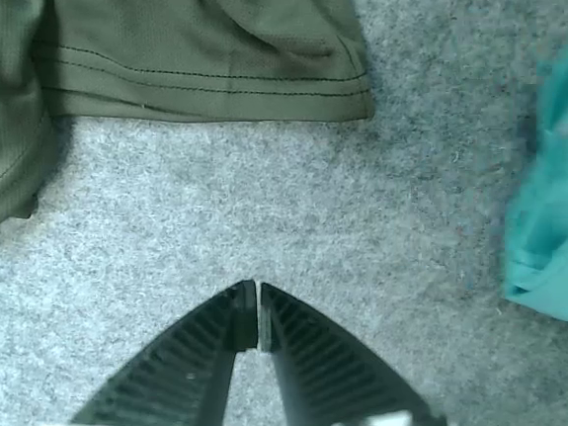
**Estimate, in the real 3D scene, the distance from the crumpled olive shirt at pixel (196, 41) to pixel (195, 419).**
~14.9 centimetres

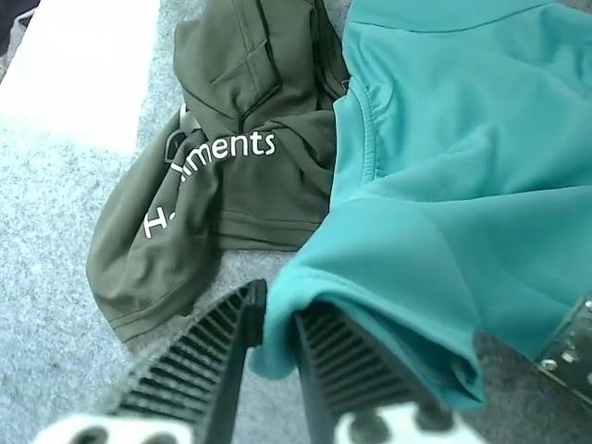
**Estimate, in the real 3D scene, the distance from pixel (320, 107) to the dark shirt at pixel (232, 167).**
~8.0 centimetres

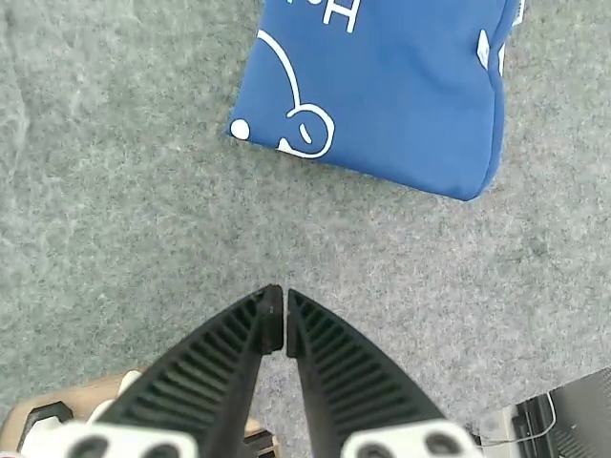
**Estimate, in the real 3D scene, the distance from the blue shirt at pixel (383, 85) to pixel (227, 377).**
~17.9 centimetres

